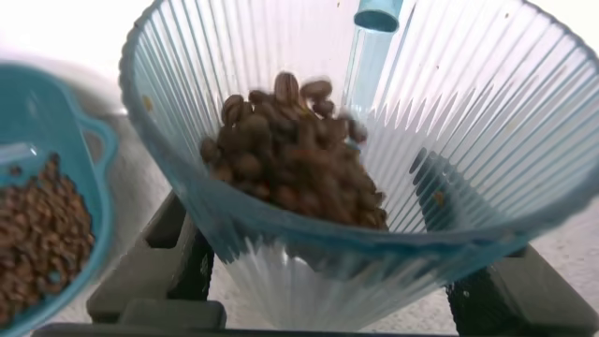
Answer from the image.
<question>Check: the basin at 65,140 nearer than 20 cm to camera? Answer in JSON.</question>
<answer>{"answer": false}</answer>
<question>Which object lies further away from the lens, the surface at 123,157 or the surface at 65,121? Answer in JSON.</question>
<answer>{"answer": "surface at 123,157"}</answer>
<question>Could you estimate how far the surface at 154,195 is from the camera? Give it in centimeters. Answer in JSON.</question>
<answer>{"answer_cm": 29.0}</answer>
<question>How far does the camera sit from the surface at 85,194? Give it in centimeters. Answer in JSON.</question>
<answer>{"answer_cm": 27.1}</answer>
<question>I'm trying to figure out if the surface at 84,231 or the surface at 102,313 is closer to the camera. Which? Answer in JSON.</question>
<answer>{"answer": "surface at 102,313"}</answer>
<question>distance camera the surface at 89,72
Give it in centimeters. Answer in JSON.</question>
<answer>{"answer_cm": 27.4}</answer>
